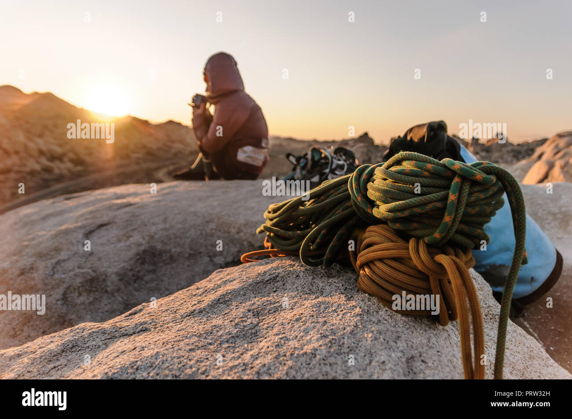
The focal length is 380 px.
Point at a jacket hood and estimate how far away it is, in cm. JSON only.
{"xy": [222, 75], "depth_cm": 260.4}
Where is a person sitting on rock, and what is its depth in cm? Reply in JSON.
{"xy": [228, 126], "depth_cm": 259.4}
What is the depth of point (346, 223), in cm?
105.5
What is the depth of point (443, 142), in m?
1.130
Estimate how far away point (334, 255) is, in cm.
105.5
